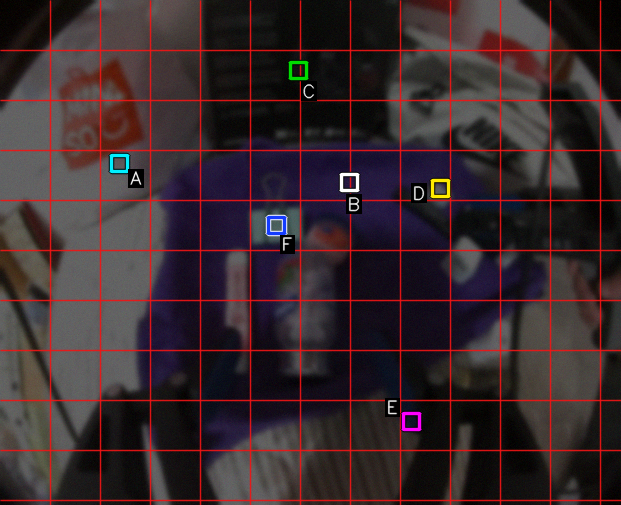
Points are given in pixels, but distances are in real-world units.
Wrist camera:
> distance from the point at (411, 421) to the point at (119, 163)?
27.0 centimetres.
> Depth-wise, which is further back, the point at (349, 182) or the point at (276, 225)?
The point at (349, 182).
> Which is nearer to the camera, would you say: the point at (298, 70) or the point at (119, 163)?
The point at (119, 163).
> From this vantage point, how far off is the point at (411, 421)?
6.2 centimetres.
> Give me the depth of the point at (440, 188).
21.8 centimetres.
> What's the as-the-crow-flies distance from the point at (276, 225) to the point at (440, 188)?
17.9 centimetres.
